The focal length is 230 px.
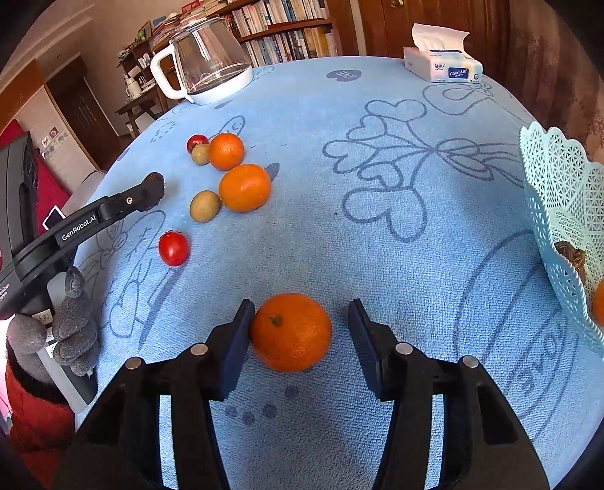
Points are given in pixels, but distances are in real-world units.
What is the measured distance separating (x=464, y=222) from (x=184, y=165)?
30.0 cm

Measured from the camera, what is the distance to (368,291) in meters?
0.127

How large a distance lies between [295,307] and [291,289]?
3.7cm

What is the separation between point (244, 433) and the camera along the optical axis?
92 millimetres

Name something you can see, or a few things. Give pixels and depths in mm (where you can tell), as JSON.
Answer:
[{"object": "pale blue basket", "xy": [558, 196]}, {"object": "orange", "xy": [290, 331], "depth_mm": 95}]

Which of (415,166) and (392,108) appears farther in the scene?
(392,108)

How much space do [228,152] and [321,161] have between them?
8.9 cm

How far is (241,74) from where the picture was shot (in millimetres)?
361

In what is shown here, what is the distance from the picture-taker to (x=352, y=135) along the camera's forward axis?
0.208 metres

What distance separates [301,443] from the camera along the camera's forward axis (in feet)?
0.279

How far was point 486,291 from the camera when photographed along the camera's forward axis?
10.6cm

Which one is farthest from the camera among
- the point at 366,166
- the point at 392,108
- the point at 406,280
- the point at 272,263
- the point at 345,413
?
the point at 392,108

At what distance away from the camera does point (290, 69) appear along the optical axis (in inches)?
15.12

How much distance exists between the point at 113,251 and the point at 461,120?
42.9cm

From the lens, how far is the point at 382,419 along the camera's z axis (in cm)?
8.5

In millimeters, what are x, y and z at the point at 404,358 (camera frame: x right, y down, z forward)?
(36, 38, 66)

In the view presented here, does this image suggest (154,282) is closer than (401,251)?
No

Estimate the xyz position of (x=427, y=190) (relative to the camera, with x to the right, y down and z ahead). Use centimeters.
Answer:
(9.6, -4.3, 15.3)
